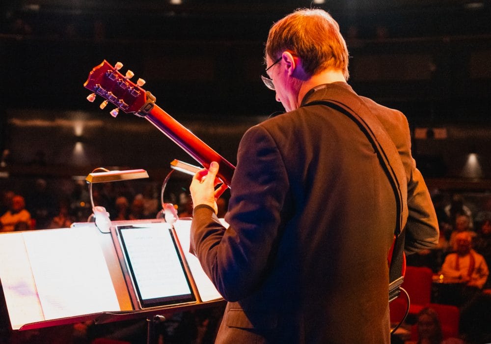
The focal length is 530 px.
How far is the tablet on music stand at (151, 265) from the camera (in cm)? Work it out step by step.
Endpoints: (141, 224), (169, 305)
Real size ≈ 30.8 cm
Size in the image = √((169 − 141)² + (305 − 224)²) = 86 px
Depth = focal length × real size / size in the image = 530 × 30.8 / 86 = 189.8 cm
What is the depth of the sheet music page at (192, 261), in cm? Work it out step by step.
Endpoints: (180, 220), (212, 300)
Real size ≈ 33.0 cm
Size in the image = √((212 − 180)² + (300 − 220)²) = 86 px
Depth = focal length × real size / size in the image = 530 × 33.0 / 86 = 203.4 cm
